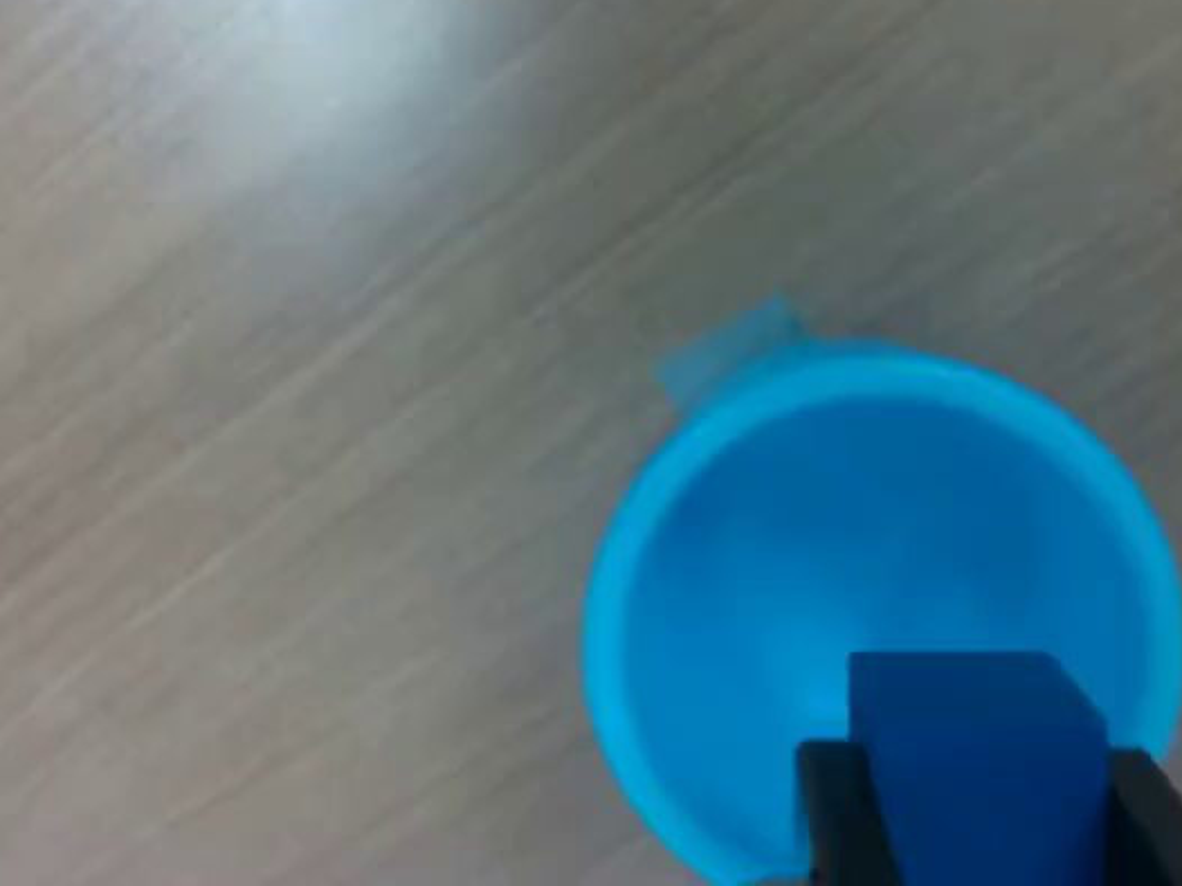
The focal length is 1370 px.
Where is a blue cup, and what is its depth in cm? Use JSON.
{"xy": [859, 498], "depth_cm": 29.3}
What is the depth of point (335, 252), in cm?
29.5
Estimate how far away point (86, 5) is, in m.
0.288
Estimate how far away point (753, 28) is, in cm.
28.6
